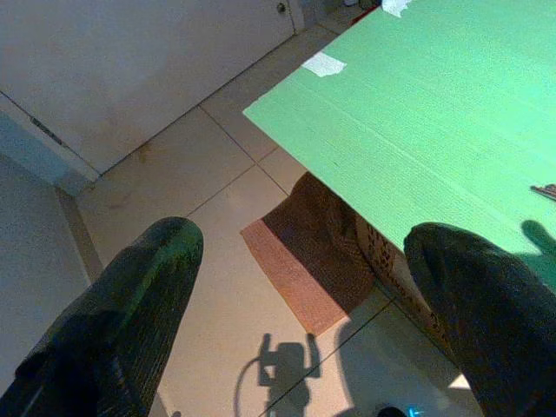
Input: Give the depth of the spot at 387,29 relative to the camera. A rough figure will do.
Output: Around 44 centimetres.
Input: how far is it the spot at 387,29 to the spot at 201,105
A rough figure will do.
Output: approx 90 centimetres
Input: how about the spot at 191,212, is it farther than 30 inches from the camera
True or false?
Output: True.
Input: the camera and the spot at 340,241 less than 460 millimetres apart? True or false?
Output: False.
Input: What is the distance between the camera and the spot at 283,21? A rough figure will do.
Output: Roughly 120 centimetres from the viewpoint.
